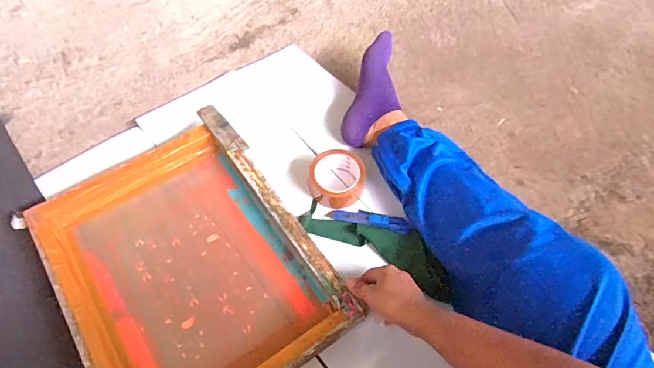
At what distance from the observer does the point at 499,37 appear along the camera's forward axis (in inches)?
37.65

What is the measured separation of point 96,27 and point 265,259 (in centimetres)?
70.0

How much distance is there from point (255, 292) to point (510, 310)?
1.238 ft

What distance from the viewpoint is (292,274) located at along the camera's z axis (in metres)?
0.692

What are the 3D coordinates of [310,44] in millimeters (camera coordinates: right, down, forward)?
(-36, -314, 953)

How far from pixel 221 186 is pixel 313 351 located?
0.335 m

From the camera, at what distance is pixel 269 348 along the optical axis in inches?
24.93

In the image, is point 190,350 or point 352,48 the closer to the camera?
point 190,350

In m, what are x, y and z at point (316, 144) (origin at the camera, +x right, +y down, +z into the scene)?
(-0.021, -0.076, 0.814)

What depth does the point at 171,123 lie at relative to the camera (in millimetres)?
844

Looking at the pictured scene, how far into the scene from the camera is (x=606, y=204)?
753mm

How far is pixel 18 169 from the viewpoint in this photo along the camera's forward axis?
0.789 m

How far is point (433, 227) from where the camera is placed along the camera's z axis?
65.6 cm

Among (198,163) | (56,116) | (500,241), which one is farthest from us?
(56,116)

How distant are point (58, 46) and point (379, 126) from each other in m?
0.746

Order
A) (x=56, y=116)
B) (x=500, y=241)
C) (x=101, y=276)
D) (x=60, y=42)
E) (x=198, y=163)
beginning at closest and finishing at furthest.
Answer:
(x=500, y=241), (x=101, y=276), (x=198, y=163), (x=56, y=116), (x=60, y=42)

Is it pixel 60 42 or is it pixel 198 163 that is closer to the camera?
pixel 198 163

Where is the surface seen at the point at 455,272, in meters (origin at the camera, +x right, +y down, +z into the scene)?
(0.189, 0.130, 0.623)

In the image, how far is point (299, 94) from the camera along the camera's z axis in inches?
34.67

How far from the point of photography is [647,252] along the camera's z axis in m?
0.706

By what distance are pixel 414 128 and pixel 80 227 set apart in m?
0.590

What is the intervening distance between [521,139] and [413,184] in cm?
29.0

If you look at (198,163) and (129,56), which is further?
(129,56)
